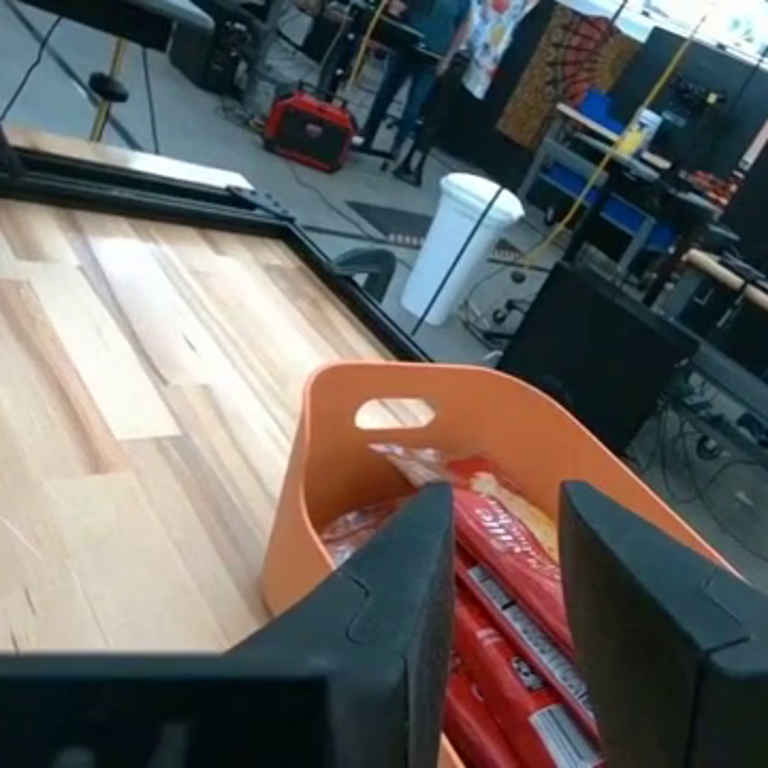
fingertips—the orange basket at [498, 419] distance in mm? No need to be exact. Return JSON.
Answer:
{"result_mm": 315}
